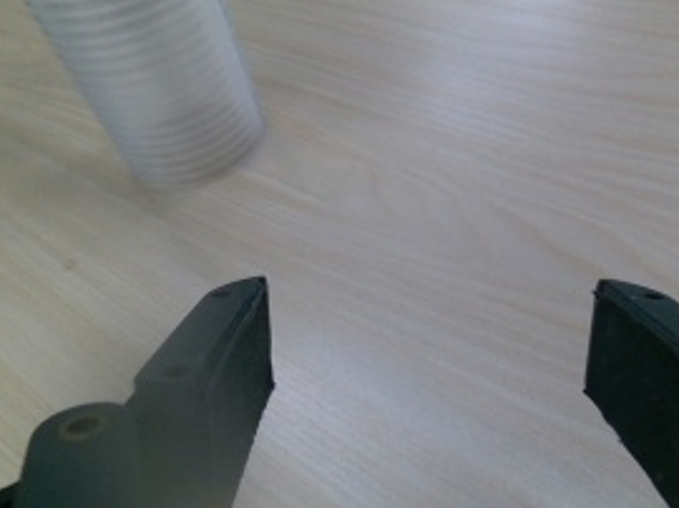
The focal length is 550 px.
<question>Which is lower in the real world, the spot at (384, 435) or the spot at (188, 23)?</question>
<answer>The spot at (384, 435) is lower.</answer>
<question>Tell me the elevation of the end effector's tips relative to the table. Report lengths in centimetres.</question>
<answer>I'd estimate 6.2 cm.</answer>
